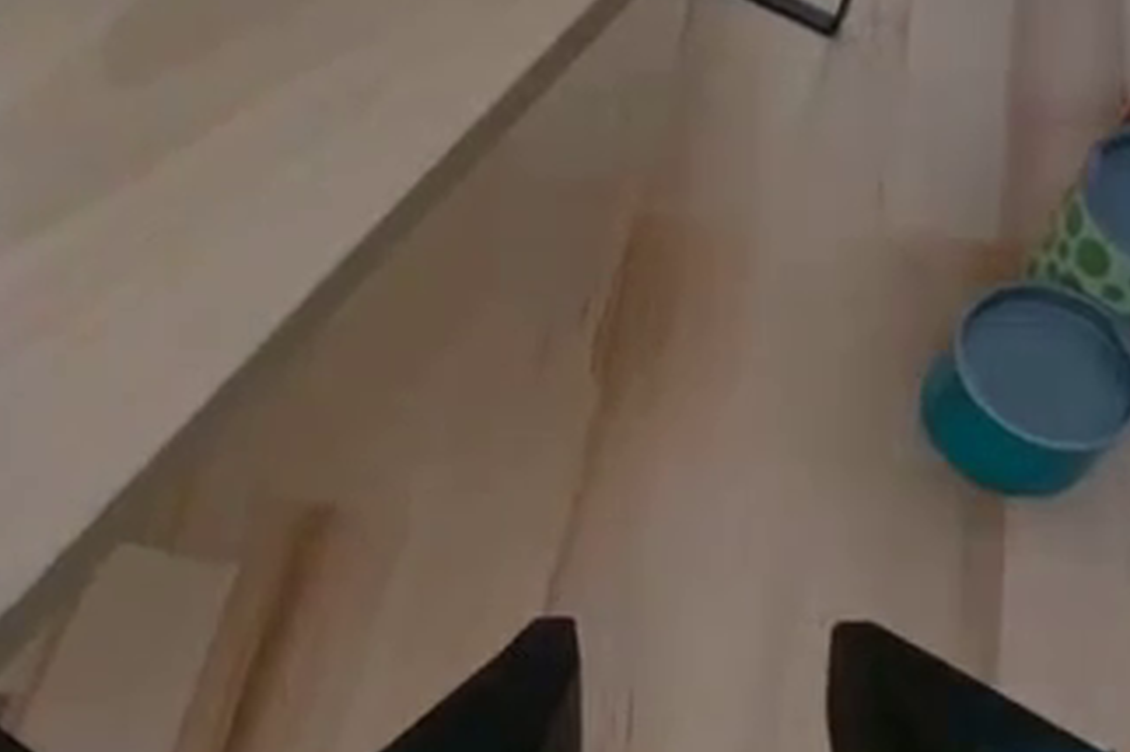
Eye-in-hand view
| the grey-topped can at [1037, 386] width (real) | 5.9 centimeters. |
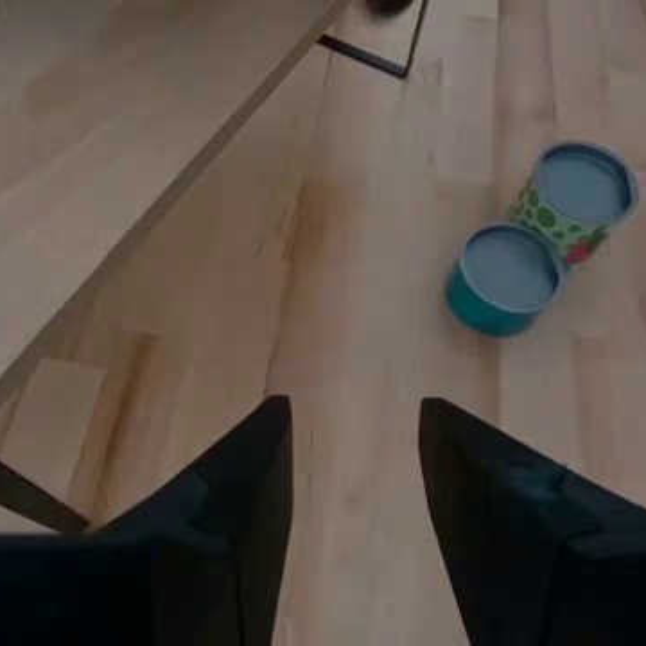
| the can at [506, 280] width (real) | 5.8 centimeters. |
